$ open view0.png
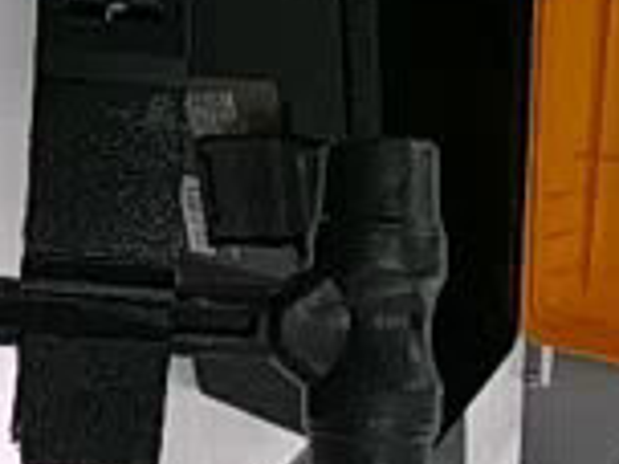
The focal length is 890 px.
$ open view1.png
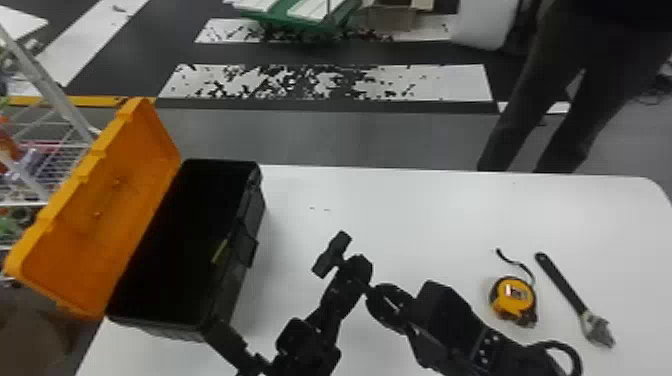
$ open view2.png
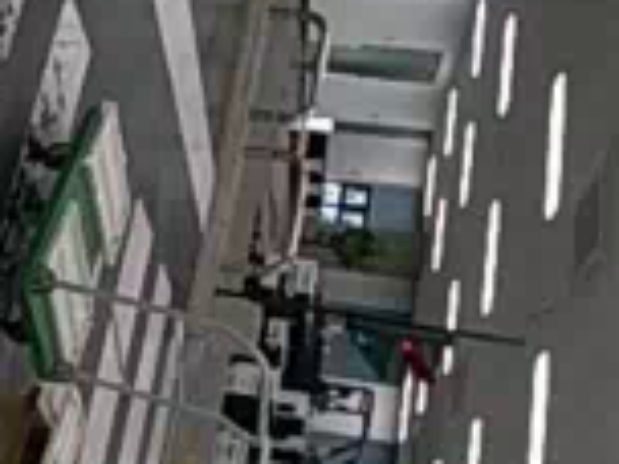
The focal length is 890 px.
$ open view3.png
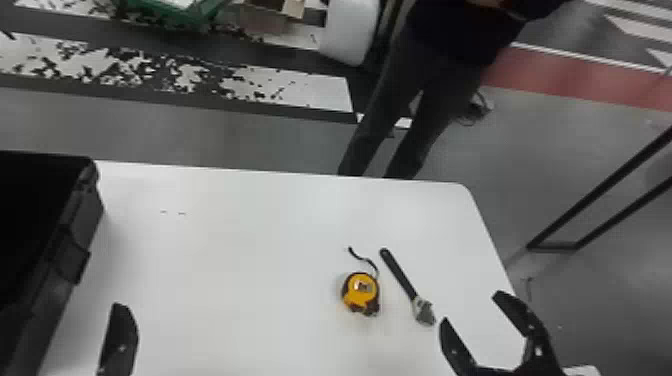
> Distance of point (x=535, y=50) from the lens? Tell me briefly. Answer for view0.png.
Roughly 58.6 cm from the viewpoint.
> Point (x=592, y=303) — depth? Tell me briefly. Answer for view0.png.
Depth: 64.4 cm.
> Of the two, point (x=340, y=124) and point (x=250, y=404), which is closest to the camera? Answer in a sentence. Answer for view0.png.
Pretty sure it's point (x=340, y=124).
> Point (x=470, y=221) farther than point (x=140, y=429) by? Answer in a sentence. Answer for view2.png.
It's 578.2 cm deeper.
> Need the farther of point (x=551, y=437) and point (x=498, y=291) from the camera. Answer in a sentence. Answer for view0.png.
Point (x=551, y=437) sits farther back.
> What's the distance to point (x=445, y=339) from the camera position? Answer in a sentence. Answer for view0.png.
It's 61.5 cm away.
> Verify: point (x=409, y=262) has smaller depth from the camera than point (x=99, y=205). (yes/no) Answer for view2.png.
No.
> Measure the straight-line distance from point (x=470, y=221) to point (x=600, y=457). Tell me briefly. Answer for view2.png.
roughly 607.6 cm
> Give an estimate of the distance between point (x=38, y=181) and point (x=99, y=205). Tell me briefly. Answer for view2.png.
About 25.1 cm.
